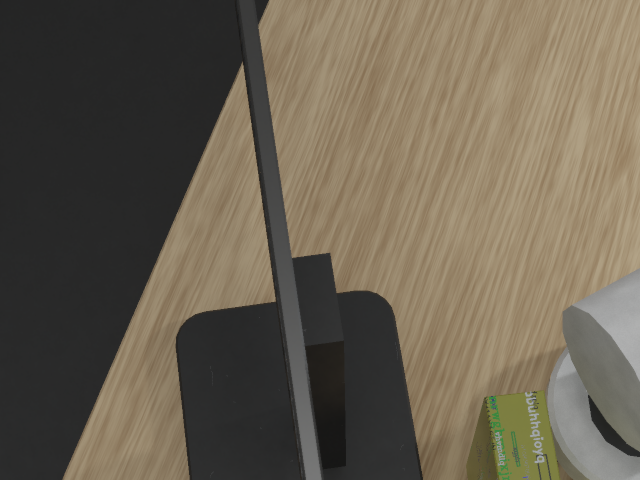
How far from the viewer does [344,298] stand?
1.13 meters

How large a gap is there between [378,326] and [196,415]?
154 millimetres

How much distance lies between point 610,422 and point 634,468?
0.10m

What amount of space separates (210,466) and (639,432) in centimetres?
32.7

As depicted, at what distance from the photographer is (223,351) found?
43.80 inches

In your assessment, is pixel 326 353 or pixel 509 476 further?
pixel 509 476

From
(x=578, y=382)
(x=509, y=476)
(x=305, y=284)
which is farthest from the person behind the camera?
(x=578, y=382)

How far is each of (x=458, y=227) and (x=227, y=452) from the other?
0.846 ft

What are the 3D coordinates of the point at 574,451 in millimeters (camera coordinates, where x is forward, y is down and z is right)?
(1050, 152, 183)

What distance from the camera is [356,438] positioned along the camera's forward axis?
108.3cm

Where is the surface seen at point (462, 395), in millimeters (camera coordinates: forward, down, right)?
(1105, 118, 108)

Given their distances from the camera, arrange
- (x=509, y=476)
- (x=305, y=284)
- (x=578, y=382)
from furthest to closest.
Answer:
1. (x=578, y=382)
2. (x=509, y=476)
3. (x=305, y=284)

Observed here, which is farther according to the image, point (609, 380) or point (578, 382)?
point (578, 382)

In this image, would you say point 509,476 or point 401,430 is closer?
point 509,476

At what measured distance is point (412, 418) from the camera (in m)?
1.09

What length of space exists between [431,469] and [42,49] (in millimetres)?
1110

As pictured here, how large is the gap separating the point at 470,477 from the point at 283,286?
494 mm

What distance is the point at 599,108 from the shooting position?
1.20m

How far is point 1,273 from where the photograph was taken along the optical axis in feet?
6.11

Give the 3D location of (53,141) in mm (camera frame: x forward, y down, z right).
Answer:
(1937, -131, -354)

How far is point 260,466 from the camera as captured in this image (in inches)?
42.35

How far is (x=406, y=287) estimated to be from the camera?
1142mm

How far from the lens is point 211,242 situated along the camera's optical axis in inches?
45.70
